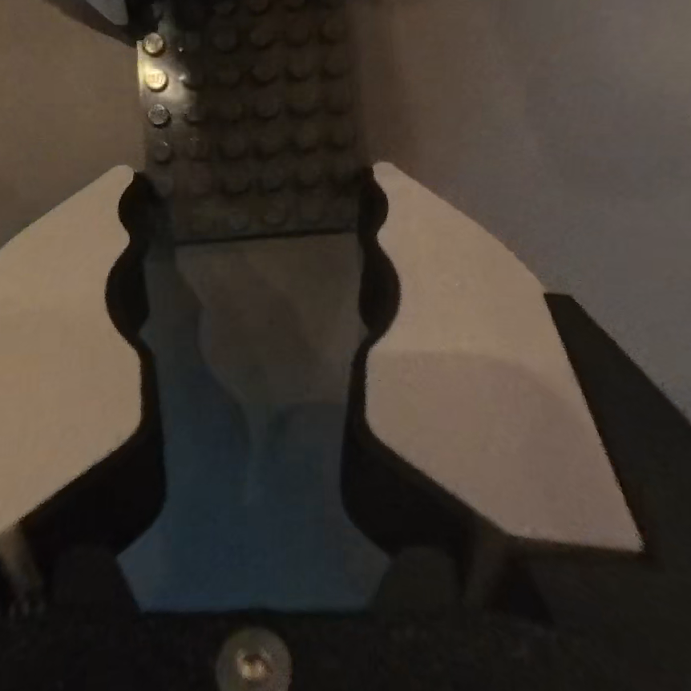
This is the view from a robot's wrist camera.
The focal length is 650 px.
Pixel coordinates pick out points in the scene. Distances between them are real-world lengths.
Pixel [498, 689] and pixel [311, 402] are 9.7 cm apart.
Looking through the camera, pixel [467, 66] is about 14.6 cm away.
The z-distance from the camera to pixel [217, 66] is 13.4 cm.
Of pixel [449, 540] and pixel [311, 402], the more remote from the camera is pixel [311, 402].
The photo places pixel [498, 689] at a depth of 5.7 cm.
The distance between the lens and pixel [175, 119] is 13.5 cm.
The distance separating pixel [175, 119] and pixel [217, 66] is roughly 1.5 cm.
